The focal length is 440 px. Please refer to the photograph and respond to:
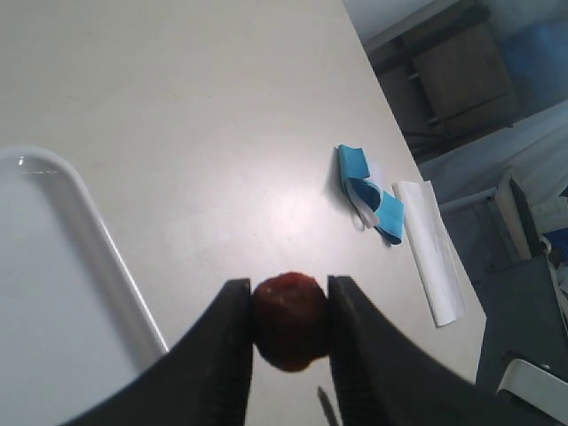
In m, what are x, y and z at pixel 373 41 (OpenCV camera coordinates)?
(0.256, -0.428, 1.239)

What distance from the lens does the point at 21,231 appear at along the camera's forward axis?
9.42 inches

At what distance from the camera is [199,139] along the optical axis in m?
0.381

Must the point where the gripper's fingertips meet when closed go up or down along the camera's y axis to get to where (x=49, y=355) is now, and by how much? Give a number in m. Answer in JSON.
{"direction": "down", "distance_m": 0.052}

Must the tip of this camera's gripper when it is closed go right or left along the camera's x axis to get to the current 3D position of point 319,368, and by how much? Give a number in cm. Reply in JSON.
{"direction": "right", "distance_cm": 3.2}

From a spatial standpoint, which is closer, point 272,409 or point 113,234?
point 113,234

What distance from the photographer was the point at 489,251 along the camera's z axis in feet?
5.914

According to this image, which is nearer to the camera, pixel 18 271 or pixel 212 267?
pixel 18 271

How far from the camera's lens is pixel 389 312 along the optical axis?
1.824ft

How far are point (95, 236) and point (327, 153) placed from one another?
36.1cm

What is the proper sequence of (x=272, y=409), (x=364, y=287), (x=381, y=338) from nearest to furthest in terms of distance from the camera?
(x=381, y=338), (x=272, y=409), (x=364, y=287)

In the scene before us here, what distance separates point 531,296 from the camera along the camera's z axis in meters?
1.278

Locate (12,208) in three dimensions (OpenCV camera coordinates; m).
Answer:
(-0.147, 0.008, 0.240)

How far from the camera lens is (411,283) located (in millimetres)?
645

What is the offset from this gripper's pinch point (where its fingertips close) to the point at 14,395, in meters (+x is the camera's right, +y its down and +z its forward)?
(-0.130, 0.065, 0.091)

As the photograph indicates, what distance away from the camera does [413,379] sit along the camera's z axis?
0.069 m

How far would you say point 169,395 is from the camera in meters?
0.067

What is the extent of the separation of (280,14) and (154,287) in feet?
1.440

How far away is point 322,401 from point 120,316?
0.707 feet

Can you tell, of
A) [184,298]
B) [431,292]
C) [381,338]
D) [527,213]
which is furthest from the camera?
[527,213]

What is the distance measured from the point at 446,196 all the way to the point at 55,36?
193.1 centimetres

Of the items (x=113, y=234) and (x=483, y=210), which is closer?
(x=113, y=234)

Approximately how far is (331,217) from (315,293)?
414mm

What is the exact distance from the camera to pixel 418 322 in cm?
61.5

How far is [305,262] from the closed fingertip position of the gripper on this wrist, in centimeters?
33.2

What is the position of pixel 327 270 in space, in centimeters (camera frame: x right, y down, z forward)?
(4.8, 8.4, 47.5)

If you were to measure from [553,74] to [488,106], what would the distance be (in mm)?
438
